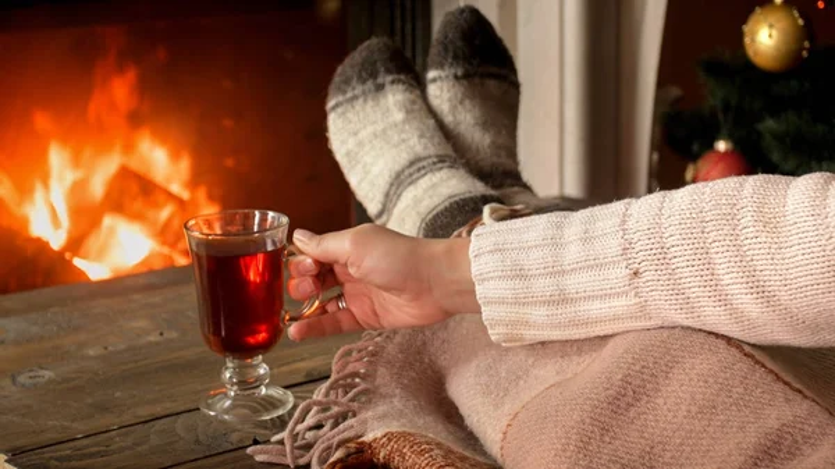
1. Does the glass mug measure wider than 0.05 m across? Yes or no?
Yes
2. Does the knitted sock at pixel (479, 102) measure wider than 0.04 m across? Yes or no?
Yes
3. Tell which of the red ornament at pixel (718, 164) and the glass mug is physically bigger. Tell me briefly.
Larger one: the glass mug.
4. Estimate the camera's range to the knitted sock at pixel (479, 102). Roughly is fine. Tell me briefly.
Maybe 1.7 m.
5. Depth reading at the red ornament at pixel (718, 164)? Roughly is fine. Answer in a sentence.
The red ornament at pixel (718, 164) sits about 1.8 m away.
